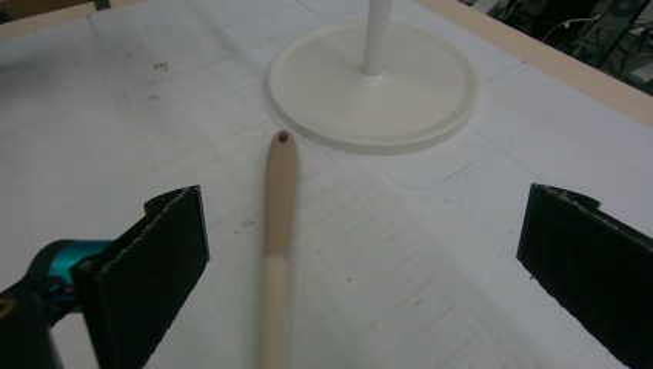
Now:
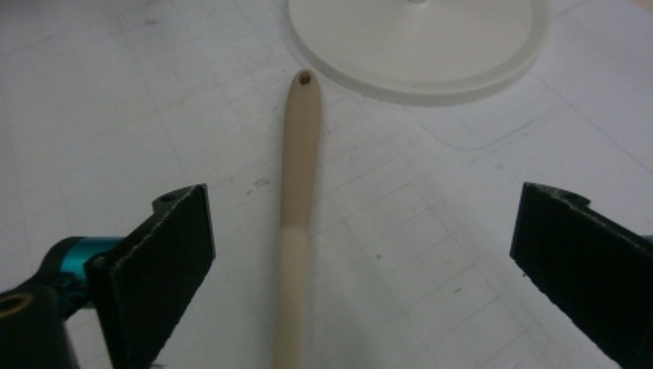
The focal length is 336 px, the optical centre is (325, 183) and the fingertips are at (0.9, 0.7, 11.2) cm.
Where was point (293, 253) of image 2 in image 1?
[275, 279]
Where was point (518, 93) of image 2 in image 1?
[458, 141]
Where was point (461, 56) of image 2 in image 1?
[410, 114]
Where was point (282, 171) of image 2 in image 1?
[265, 212]
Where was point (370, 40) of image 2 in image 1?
[336, 105]
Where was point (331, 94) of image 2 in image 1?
[306, 149]
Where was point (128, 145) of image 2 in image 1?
[131, 197]
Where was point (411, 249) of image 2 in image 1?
[377, 272]
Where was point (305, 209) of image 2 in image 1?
[285, 242]
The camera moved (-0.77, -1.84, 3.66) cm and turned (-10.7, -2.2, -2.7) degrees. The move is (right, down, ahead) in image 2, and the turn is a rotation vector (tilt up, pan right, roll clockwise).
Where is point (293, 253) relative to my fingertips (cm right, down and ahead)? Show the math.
Same point in image 1: (275, 279)
Lens distortion: small
Corrected for the turn = (275, 279) rotated by (10.7, 2.2, 2.7) degrees = (287, 212)
Shift in y = 212 - 253 = -41 px
Pixels from centre = 212 - 183 = 29 px
Depth = (focal length * move down - pixels from centre * move ahead) / shift = (336 * (-1.84) - 29 * 3.66) / (-41) = (-618.24 - 106.14) / (-41) = -724.38 / (-41) = 17.7 cm
Right of the camera = (x - centre x) * depth / focal length = (293 - 325) * 17.7 / 336 = -1.7 cm
Down from the camera = (y - centre y) * depth / focal length = (253 - 183) * 17.7 / 336 = 3.7 cm
From the fingertips = (right, down, depth) - fingertips = (-1.7, 3.7, 17.7) - (0.9, 0.7, 11.2) = (-2.6, 3.0, 6.5) cm
Between the fingers? no
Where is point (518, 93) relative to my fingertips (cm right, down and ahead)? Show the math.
Same point in image 1: (458, 141)
Lens distortion: small
Corrected for the turn = (458, 141) rotated by (10.7, 2.2, 2.7) degrees = (482, 81)
Shift in x = 482 - 518 = -36 px
Pixels from centre = 482 - 325 = 157 px
Depth = (focal length * move right - pixels from centre * move ahead) / shift = (336 * (-0.77) - 157 * 3.66) / (-36) = (-258.72 - 574.62) / (-36) = -833.34 / (-36) = 23.1 cm
Right of the camera ~ 13.3 cm
Down from the camera ~ -6.4 cm
From the fingertips = (right, down, depth) - fingertips = (13.3, -6.4, 23.1) - (0.9, 0.7, 11.2) = (12.4, -7.1, 11.9) cm
Between the fingers? no
